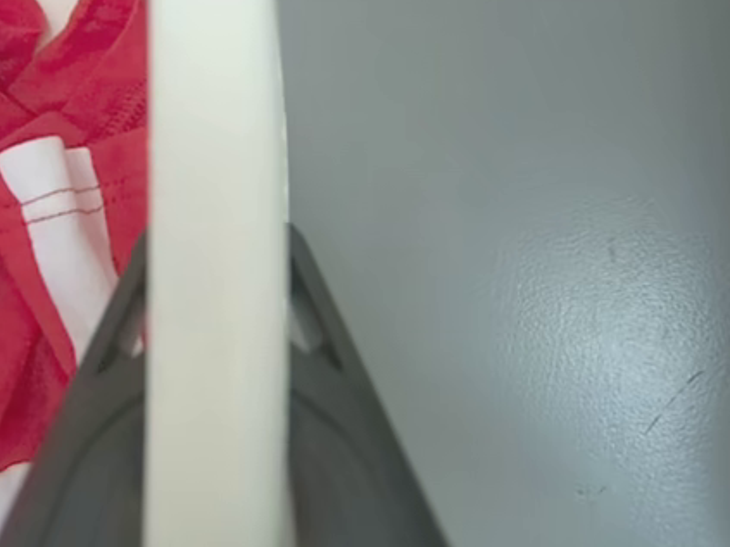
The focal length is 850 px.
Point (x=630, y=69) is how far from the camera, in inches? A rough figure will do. about 9in
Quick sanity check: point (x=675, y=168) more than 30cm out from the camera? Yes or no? no
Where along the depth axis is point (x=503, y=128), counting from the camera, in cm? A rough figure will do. about 23cm
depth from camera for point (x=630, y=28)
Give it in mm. about 228mm
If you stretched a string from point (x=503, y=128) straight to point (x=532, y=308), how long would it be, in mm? about 48mm
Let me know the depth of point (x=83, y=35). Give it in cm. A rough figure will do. about 20cm
